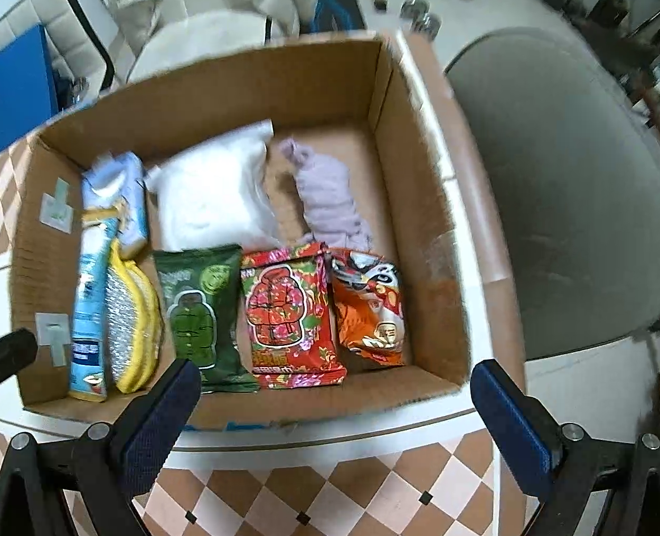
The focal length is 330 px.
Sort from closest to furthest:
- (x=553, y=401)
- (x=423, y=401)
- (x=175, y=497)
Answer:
(x=423, y=401) → (x=175, y=497) → (x=553, y=401)

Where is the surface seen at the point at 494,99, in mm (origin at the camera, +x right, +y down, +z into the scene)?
(172, -177, 278)

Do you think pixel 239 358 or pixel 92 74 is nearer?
pixel 239 358

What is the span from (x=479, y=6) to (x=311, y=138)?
188.7 centimetres

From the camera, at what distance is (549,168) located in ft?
0.855

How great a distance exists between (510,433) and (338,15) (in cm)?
145.4

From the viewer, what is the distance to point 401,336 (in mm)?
221

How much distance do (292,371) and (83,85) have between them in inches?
42.13

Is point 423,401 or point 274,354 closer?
point 423,401

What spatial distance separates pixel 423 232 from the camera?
0.211 metres

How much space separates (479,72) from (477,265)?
0.209 m

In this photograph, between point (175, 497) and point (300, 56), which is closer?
point (300, 56)

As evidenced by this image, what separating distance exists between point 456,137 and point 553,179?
0.110 meters

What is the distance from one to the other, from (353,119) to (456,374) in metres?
0.237

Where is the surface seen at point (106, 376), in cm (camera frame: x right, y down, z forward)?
(-18.6, 9.0, 21.5)

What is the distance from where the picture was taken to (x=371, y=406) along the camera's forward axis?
0.518 feet

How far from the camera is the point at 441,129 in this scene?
304mm

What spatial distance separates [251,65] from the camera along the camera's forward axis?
207 millimetres

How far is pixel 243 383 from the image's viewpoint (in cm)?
23.0

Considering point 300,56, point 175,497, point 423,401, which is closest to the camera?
point 423,401

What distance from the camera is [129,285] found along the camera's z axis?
235mm

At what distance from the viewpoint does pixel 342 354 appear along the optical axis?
0.829ft

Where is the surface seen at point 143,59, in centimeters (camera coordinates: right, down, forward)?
(-53.7, -59.6, 68.4)
